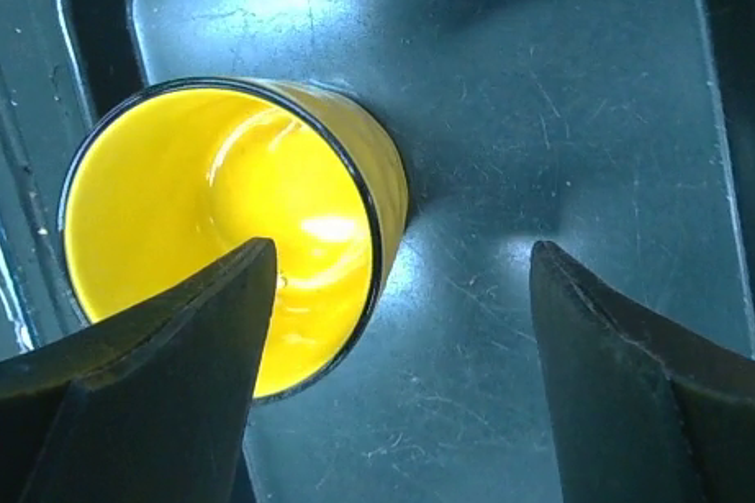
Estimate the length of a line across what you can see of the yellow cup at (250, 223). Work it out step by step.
True size ≈ 8.5 cm
Edge pixels: (82, 145), (381, 284)
Size in pixels = √((381 − 82)² + (284 − 145)²) = 330 px
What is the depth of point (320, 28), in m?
0.240
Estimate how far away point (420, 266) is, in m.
0.250
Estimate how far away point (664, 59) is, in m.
0.230
